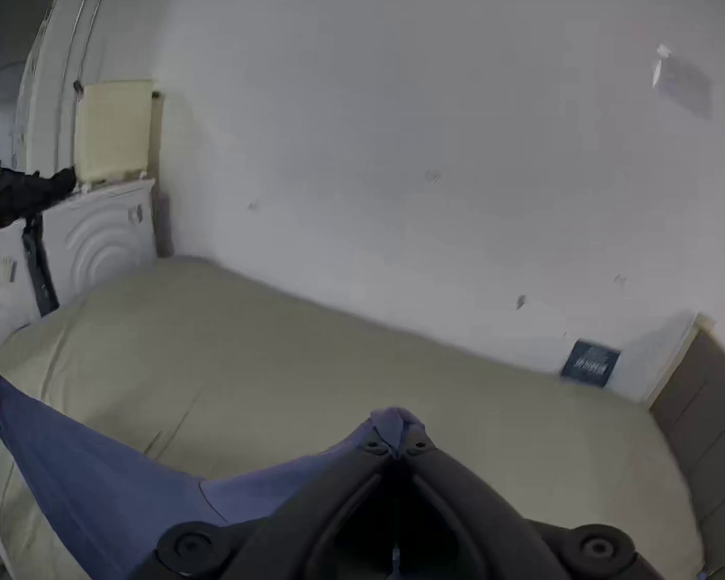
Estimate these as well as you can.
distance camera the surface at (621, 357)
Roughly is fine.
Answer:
That's 0.67 m.
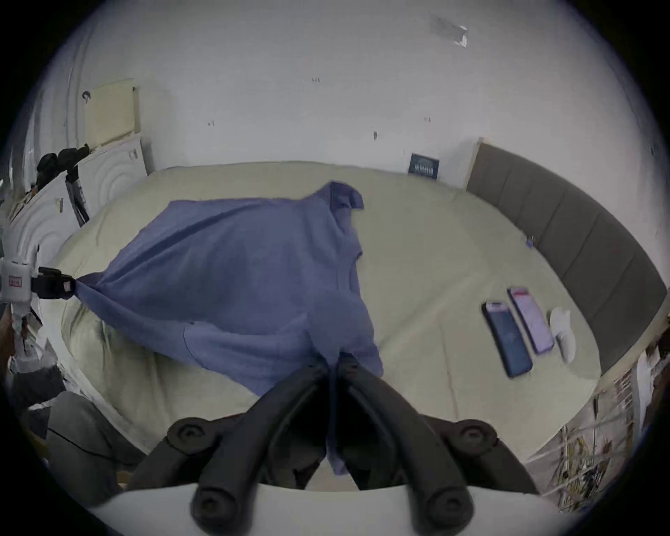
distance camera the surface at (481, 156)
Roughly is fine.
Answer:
That's 0.75 m.
